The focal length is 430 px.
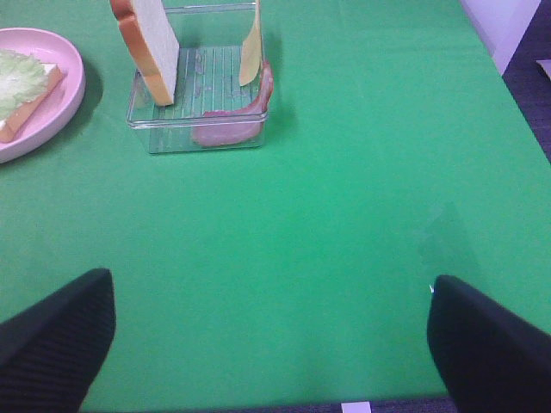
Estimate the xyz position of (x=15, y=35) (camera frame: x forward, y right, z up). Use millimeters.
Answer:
(517, -310, 186)

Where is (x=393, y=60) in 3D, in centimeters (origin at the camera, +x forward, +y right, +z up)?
(51.5, 14.1, 15.6)

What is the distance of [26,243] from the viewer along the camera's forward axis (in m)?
0.385

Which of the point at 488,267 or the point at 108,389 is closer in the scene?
the point at 108,389

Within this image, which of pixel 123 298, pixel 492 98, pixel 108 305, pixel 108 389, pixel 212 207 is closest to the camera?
pixel 108 305

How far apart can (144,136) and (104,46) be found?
0.662 feet

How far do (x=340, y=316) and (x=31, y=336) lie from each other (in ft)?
0.926

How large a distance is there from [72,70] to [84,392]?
1.558 ft

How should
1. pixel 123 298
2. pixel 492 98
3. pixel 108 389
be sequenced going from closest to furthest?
1. pixel 108 389
2. pixel 123 298
3. pixel 492 98

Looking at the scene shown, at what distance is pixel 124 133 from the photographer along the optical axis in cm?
46.1

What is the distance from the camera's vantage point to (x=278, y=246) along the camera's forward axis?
37.5 centimetres

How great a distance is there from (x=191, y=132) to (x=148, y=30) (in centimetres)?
10.8

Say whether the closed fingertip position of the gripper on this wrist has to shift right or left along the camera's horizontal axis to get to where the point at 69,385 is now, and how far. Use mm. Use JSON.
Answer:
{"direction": "left", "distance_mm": 45}

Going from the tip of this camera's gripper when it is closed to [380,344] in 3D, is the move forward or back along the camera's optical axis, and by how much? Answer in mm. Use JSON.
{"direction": "forward", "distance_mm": 203}

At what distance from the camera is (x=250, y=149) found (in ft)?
1.448

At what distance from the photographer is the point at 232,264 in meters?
0.366

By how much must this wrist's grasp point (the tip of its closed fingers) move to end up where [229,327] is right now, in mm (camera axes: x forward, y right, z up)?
(215, -36, -74)

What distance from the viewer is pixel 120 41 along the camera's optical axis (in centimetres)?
55.5

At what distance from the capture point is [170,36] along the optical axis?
49.7 centimetres

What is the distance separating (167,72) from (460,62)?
0.335 meters

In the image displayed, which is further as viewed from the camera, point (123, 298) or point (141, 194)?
point (141, 194)

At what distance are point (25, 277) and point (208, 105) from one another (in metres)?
0.245

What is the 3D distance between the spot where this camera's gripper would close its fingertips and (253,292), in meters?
0.237

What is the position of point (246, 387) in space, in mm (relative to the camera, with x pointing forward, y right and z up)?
(310, -21, -140)

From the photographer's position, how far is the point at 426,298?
343mm

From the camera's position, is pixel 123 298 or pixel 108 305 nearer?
pixel 108 305

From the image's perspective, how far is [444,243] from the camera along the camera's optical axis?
370 mm
